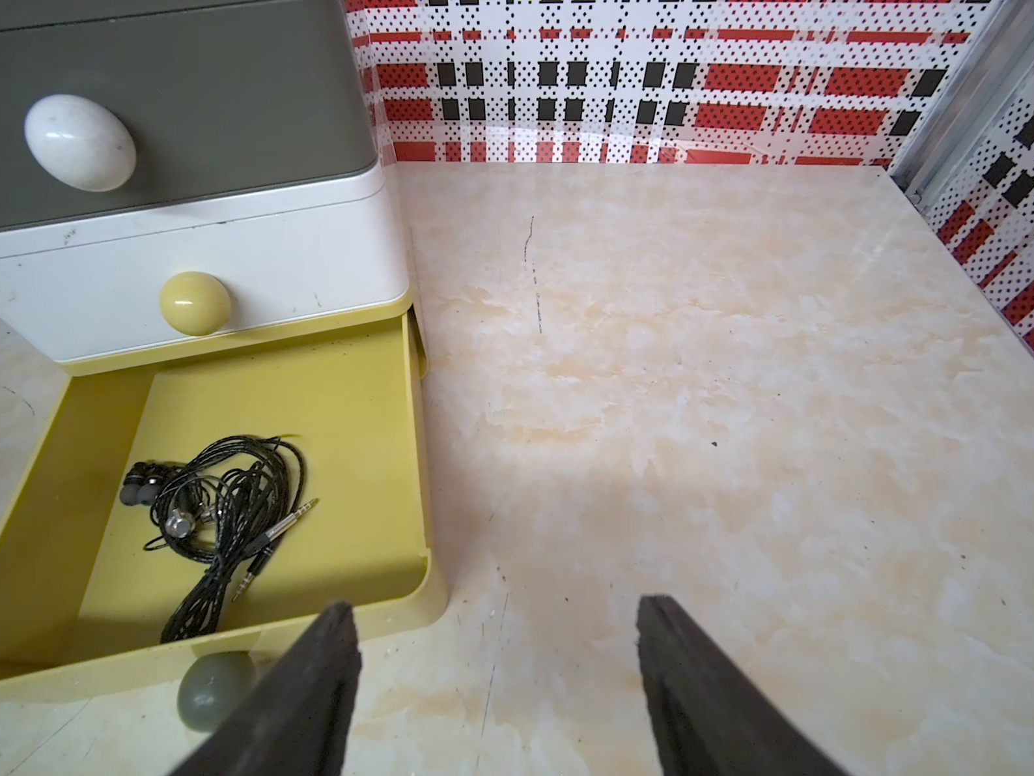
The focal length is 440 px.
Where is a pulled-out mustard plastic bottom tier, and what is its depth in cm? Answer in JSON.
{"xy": [71, 604], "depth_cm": 23.0}
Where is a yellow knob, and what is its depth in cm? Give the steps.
Location: (193, 294)
Opposite edges: (195, 272), (195, 335)
Apparent size = 335 - 272 = 63 px
Actual size ≈ 2.8 cm
Depth = focal length · actual size / apparent size = 440 · 2.8 / 63 = 19.6 cm
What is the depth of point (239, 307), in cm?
23.3
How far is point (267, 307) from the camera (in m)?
0.236
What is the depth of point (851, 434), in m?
0.279
